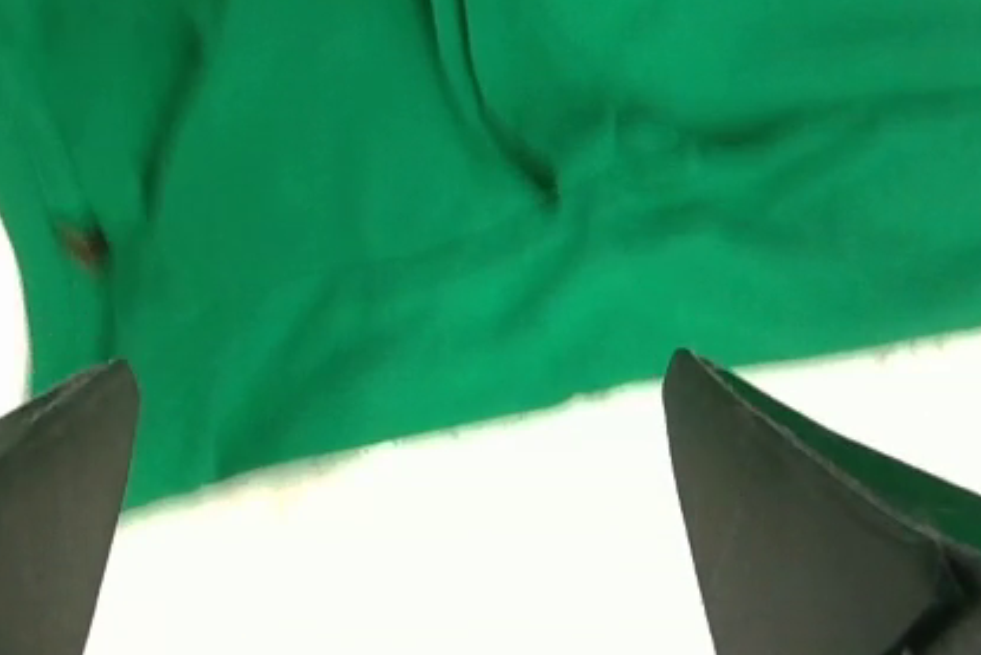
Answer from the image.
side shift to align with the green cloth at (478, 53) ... right by 27 mm
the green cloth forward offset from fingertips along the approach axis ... 173 mm
